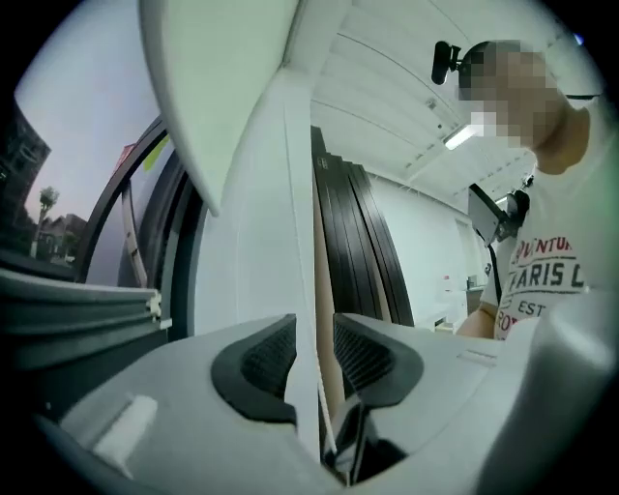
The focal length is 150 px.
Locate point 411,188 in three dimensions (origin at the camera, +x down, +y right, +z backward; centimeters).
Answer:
(-98.8, 173.2, -213.0)

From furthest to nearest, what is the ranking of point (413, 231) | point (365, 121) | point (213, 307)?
point (413, 231) → point (365, 121) → point (213, 307)

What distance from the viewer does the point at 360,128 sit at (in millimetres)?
1388

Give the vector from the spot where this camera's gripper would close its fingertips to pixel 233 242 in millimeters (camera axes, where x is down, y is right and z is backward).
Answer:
(-60, -169, -172)

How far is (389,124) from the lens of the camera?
4.181 feet

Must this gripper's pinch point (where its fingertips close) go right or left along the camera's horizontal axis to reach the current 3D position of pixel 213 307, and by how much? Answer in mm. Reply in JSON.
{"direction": "left", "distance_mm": 196}

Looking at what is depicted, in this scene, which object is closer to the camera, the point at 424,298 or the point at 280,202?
the point at 280,202

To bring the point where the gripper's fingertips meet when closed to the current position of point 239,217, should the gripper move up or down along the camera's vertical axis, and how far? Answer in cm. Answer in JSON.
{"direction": "up", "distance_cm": 11.5}

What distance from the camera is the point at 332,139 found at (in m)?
1.576

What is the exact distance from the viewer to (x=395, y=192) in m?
2.063

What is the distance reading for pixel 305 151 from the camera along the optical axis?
39.9 cm

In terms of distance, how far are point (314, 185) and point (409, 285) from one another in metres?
1.844

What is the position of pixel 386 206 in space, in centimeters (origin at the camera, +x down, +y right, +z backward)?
(-55.2, 107.0, -190.1)

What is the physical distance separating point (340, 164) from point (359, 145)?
55.73 inches

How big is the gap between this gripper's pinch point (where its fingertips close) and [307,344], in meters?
0.223

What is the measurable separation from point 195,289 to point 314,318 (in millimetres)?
246

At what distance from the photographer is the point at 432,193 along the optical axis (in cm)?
227.7

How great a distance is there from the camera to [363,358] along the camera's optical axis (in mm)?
64

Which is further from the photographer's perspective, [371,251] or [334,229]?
[371,251]

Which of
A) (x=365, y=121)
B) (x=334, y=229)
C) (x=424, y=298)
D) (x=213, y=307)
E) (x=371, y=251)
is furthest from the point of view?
(x=424, y=298)

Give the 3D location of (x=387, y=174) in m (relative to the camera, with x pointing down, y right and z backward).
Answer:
(-1.084, 1.168, -1.956)

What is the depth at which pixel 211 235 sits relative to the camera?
0.884 feet

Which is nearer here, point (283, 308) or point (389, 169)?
point (283, 308)

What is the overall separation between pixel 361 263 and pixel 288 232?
12.98 inches

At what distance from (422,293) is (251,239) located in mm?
2188

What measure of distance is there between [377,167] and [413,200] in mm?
898

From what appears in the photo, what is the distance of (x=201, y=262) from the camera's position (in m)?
0.250
